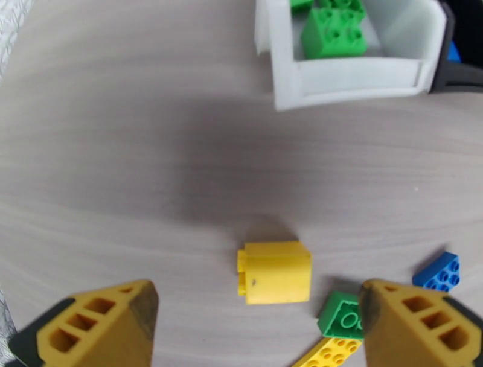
> Does nudging the blue lego at (438, 271) toward the left edge of the picture mean closing in on the yellow square lego at (275, 271) sideways?
yes
> Which direction, as seen by the camera, would carry the blue lego at (438, 271) away from the green lego at (342, 314) rather than toward it: left or right?
right
> Suppose the image is cut in two down the middle and only the left piece is saved. Is the green lego at (342, 314) in the saved piece?
no
